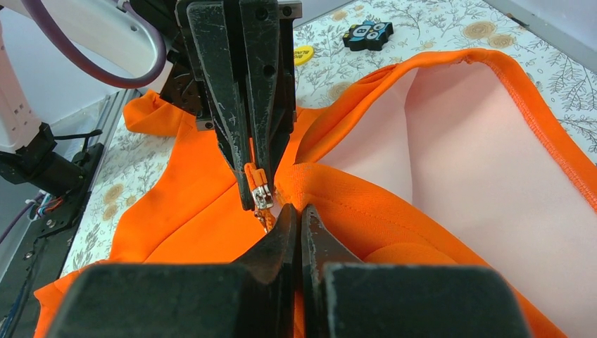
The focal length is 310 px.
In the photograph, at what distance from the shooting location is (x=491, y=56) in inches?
12.93

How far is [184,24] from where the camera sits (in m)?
0.183

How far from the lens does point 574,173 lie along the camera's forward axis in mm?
255

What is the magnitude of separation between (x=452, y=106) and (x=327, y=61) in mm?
227

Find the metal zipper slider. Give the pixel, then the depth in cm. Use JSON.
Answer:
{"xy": [262, 196], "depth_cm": 17.2}

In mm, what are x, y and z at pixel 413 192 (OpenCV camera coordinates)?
(112, 20, 305)

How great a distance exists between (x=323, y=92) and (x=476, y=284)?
17.34 inches

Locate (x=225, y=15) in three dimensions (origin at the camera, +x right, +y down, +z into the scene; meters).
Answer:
(-0.044, -0.090, 0.174)

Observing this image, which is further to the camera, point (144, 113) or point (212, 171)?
point (144, 113)

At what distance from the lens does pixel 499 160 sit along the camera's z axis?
0.290 m

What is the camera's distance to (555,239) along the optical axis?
0.775ft

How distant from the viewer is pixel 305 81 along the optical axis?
1.594ft

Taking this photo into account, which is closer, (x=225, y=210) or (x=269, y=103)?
(x=269, y=103)

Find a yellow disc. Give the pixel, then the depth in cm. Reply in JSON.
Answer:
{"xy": [303, 52], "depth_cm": 53.7}

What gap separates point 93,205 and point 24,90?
45.5cm

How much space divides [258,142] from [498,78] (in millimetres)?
298

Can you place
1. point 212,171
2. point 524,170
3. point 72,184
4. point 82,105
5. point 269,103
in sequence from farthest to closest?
point 82,105
point 72,184
point 212,171
point 524,170
point 269,103

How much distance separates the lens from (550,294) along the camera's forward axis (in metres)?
0.218

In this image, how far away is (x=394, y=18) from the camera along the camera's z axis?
0.500 meters
